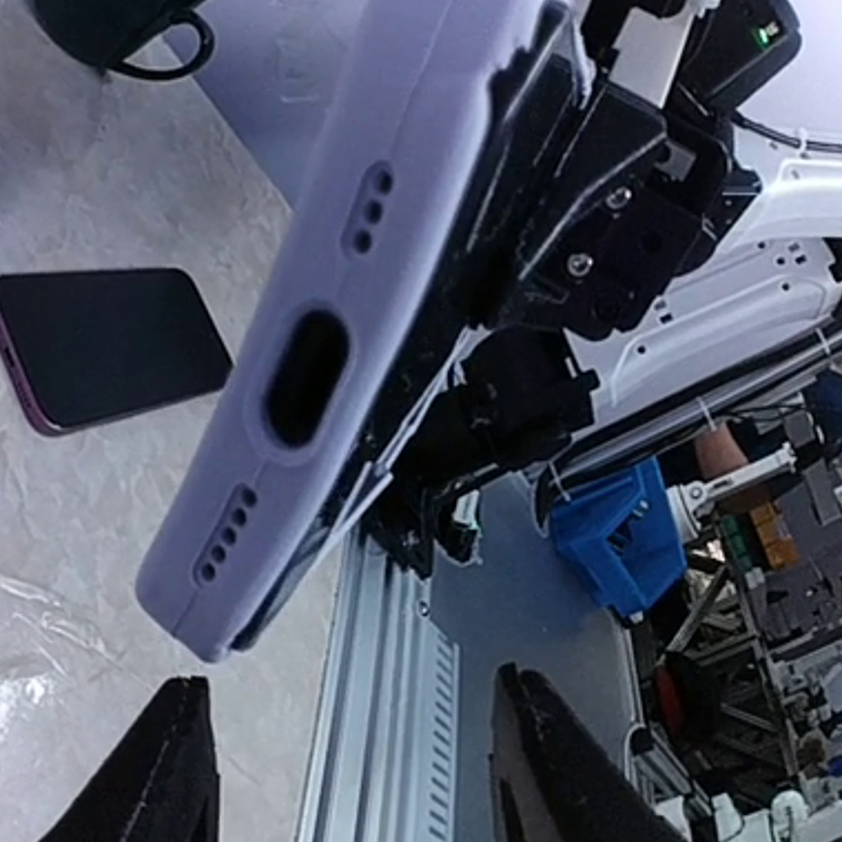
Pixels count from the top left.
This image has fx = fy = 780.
how much do we translate the arm in the plane at right angles to the fingers to target the lilac phone case at [375, 242]
Report lengths in meters. Leave out the unit. Use signs: + is left and down.
(-0.001, -0.068)
